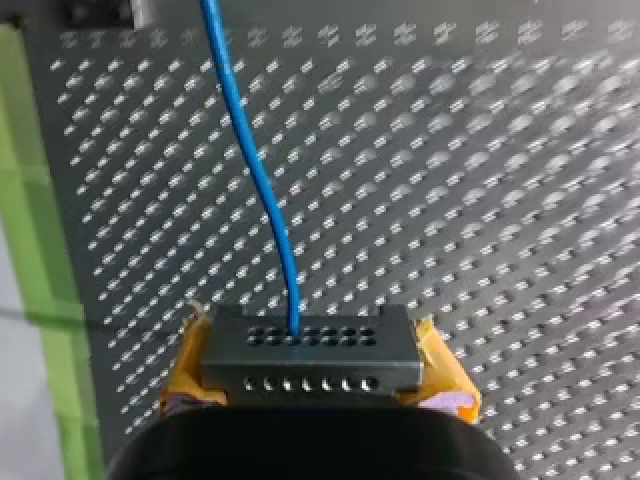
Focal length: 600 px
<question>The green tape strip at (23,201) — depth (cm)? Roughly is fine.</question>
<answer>41 centimeters</answer>
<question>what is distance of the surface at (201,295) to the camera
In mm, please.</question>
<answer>405 millimeters</answer>
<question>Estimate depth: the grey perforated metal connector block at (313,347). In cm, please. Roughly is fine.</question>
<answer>11 centimeters</answer>
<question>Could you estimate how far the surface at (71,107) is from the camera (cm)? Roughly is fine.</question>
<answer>38 centimeters</answer>
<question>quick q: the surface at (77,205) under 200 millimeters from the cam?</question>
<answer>no</answer>
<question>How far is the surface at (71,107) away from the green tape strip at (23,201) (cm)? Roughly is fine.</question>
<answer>8 centimeters</answer>
